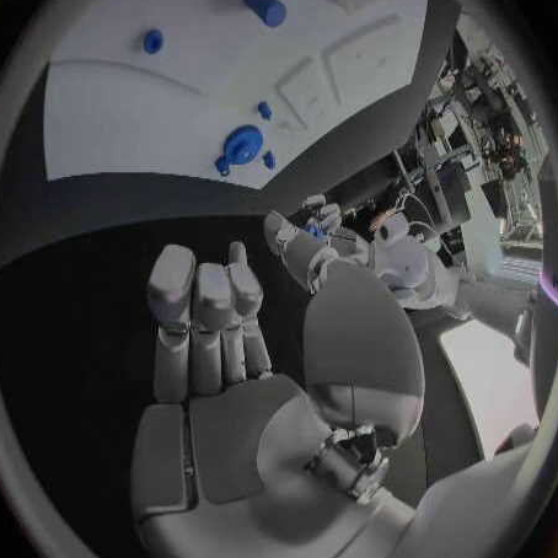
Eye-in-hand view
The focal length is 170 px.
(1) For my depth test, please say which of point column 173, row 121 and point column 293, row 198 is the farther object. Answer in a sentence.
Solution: Of the two, point column 173, row 121 and point column 293, row 198, the farther is point column 293, row 198.
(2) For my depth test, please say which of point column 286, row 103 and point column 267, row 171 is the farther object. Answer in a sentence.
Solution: Of the two, point column 286, row 103 and point column 267, row 171, the farther is point column 267, row 171.
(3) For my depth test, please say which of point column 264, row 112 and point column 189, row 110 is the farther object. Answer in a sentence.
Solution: Of the two, point column 264, row 112 and point column 189, row 110, the farther is point column 264, row 112.
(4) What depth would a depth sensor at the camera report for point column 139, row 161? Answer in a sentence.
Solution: Point column 139, row 161 sits 13.2 centimeters from the camera.
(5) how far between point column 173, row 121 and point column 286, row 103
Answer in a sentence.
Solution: The 3D distance between point column 173, row 121 and point column 286, row 103 comes to 14.4 centimeters.
